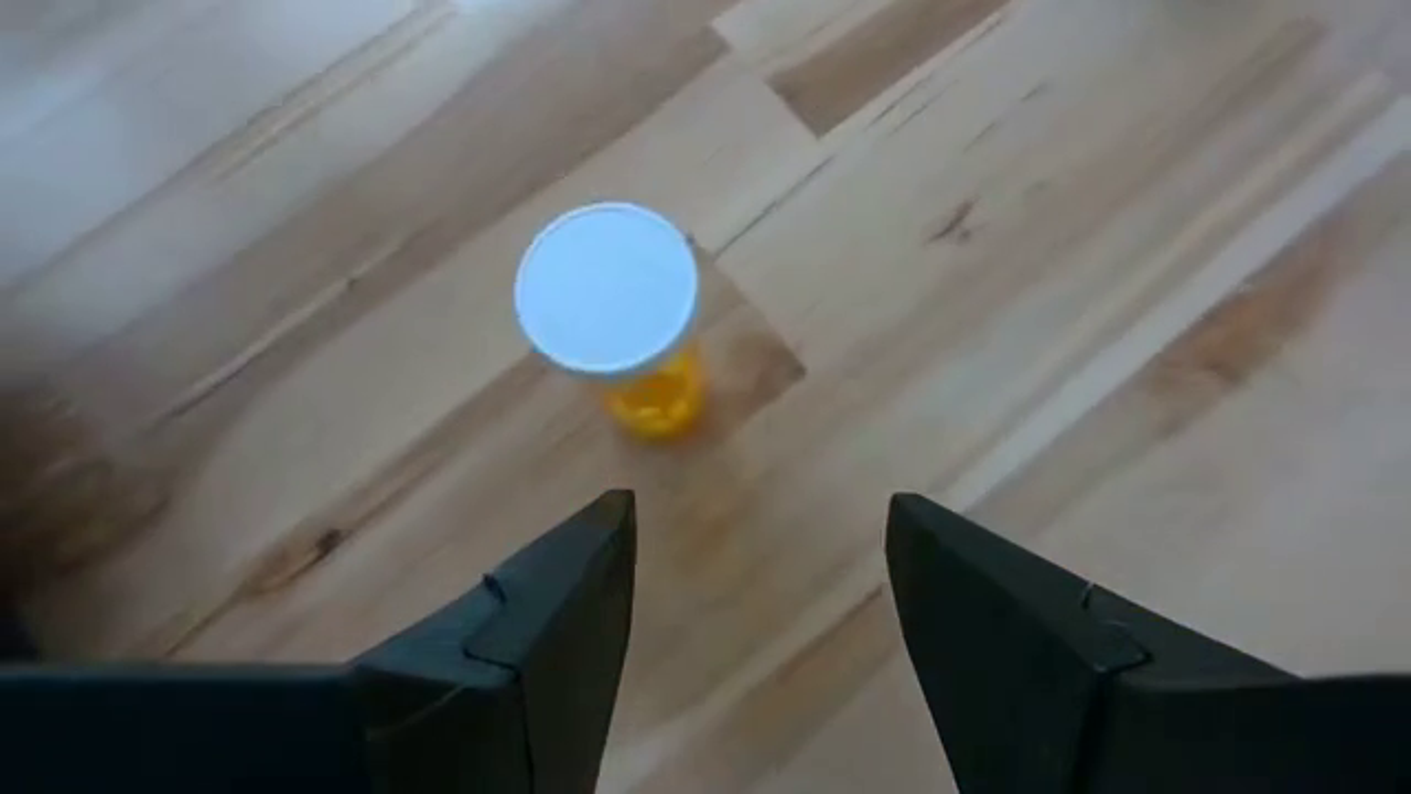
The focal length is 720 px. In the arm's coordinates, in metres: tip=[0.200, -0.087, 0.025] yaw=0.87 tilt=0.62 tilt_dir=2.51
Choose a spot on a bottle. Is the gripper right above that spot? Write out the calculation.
Bottle: at (611, 309)
Going straight down, the gripper lands at: (770, 547)
Offset right in the image: about -0.022 m
Offset up in the image: about 0.028 m
Image right, in the arm's axes = (cos(yaw), sin(yaw)) = (cos(0.87), sin(0.87)) = (0.645, 0.764)
Image up, in the arm's axes = (-sin(yaw), cos(yaw)) = (-0.764, 0.645)
Move = offset right * image right + offset up * image up = -0.022 * (0.645, 0.764) + 0.028 * (-0.764, 0.645) = (-0.036, 0.001) m
New position = tip + move = (0.200, -0.087) + (-0.036, 0.001) = (0.164, -0.086) m
Distance to move = sqrt((-0.036)^2 + 0.001^2) = 0.036 m
Lined up (within 0.02 m)? 0.036 >= 0.02, so no
